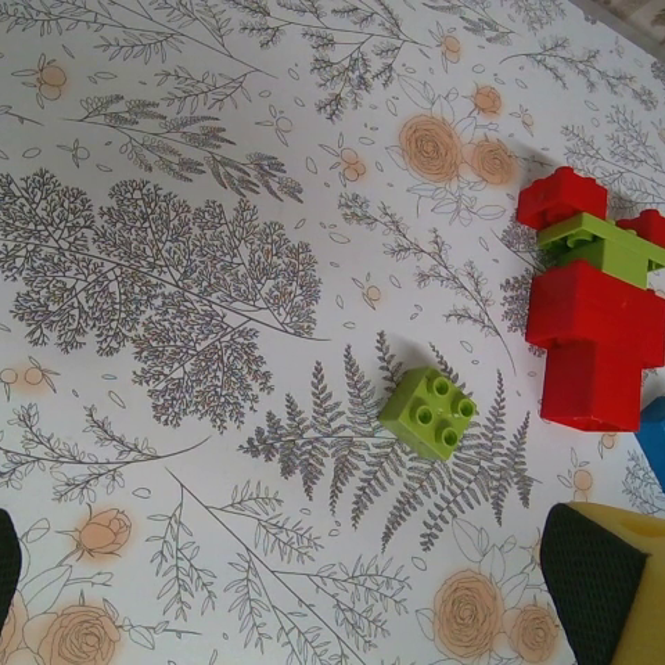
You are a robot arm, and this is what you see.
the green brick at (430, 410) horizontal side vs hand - right
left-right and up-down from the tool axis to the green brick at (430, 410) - right 2.8 inches and down 2.5 inches
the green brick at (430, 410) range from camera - 9.5 inches
